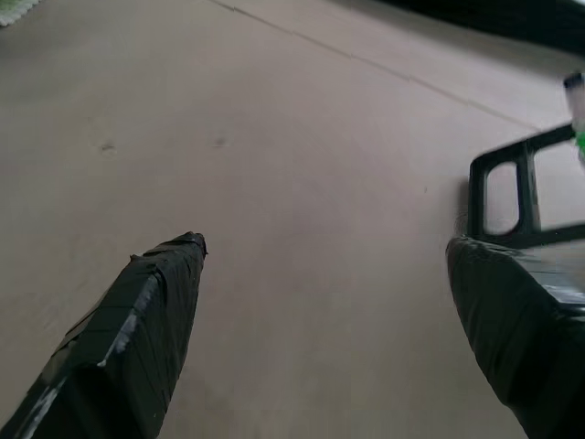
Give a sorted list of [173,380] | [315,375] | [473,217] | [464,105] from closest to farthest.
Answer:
[173,380] → [315,375] → [473,217] → [464,105]

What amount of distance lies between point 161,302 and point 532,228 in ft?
0.596

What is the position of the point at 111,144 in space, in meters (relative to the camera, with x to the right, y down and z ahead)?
(-0.119, -0.049, 0.238)

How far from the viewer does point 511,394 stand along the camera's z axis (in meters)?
0.070

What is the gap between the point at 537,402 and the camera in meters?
0.063

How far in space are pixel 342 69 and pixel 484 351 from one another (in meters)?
0.276

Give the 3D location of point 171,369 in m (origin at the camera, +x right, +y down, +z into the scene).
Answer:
(-0.025, 0.033, 0.075)

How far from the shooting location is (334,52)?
31.5 centimetres

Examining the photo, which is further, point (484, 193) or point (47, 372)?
point (484, 193)

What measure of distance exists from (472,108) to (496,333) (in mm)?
263

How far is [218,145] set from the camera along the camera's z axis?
24.1 centimetres

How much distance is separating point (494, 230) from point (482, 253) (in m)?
0.149

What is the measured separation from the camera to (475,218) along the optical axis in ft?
0.662

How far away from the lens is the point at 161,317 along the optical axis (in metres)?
0.070

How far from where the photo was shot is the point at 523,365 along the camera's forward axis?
2.60 inches

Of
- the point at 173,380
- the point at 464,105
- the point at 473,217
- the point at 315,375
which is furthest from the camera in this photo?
the point at 464,105

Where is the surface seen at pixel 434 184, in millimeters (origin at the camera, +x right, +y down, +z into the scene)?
(98, -22, 237)

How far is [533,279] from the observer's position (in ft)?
0.218

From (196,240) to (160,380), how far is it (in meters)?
0.039

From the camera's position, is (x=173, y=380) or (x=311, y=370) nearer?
(x=173, y=380)

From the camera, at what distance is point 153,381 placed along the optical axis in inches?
2.59

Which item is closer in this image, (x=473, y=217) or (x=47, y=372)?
(x=47, y=372)
